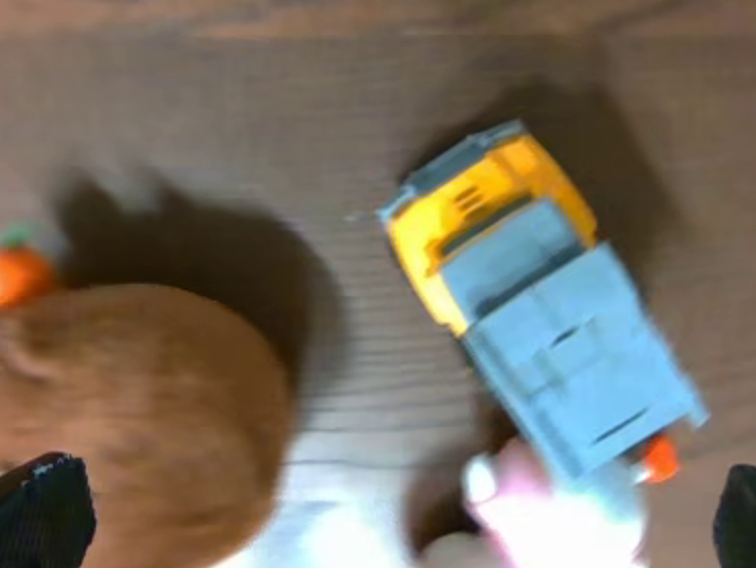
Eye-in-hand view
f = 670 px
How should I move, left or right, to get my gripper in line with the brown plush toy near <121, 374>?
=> left
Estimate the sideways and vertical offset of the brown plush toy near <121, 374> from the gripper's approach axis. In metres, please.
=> 0.079 metres left / 0.036 metres down
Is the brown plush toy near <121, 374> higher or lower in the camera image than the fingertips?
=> higher
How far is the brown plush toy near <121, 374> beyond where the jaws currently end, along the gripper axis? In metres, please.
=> roughly 0.089 metres
